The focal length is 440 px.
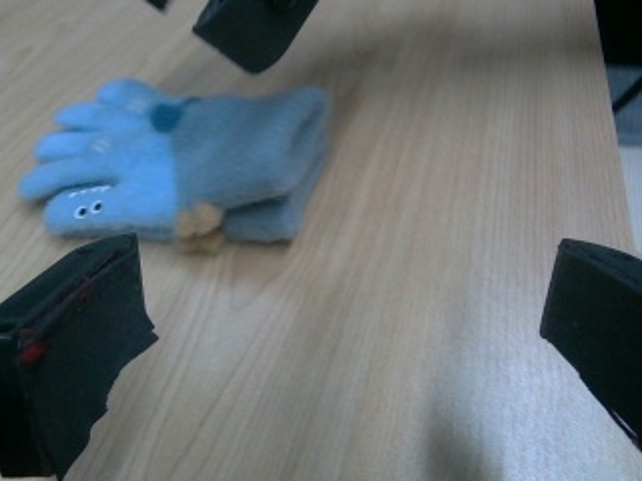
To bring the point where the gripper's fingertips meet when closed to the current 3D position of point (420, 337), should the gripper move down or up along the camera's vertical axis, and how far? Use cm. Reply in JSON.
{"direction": "down", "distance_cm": 2.3}

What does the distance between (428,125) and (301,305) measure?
0.369 feet

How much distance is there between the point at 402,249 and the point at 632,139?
3.771 feet

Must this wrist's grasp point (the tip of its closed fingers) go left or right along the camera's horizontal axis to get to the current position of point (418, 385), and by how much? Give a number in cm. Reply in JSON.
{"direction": "right", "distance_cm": 2.4}

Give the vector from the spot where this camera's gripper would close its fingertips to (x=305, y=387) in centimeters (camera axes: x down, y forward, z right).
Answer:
(3.6, 1.6, -0.9)

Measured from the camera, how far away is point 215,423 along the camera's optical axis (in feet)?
0.41

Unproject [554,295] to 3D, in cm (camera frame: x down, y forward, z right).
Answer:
(1.1, 9.1, 4.8)

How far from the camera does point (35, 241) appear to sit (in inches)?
6.77

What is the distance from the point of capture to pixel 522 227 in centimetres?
16.5

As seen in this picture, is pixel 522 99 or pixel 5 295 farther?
pixel 522 99

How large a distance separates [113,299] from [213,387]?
0.203 feet

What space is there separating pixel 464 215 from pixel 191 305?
0.11m

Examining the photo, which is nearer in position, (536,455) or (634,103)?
(536,455)

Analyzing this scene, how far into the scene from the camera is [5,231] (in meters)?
0.18

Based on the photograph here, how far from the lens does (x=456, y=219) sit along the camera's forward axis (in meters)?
0.17

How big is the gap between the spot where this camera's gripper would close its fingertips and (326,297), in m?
0.04

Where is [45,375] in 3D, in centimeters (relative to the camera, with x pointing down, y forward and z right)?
(2.0, 6.1, -4.0)

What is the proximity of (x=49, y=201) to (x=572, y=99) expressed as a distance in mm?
249

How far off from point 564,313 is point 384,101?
6.25 inches

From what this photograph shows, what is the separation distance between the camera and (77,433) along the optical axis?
0.07 metres

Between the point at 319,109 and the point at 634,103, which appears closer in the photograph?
the point at 319,109

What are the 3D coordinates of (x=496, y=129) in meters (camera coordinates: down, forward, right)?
(-0.051, 0.202, 0.080)

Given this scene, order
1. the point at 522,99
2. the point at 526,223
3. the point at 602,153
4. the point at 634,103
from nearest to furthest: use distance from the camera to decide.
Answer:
the point at 526,223 < the point at 602,153 < the point at 522,99 < the point at 634,103

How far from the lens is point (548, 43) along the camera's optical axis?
0.815 ft

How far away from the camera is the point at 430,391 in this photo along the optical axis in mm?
127

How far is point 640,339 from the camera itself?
0.07 m

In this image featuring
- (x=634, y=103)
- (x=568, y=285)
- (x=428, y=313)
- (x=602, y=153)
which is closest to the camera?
(x=568, y=285)
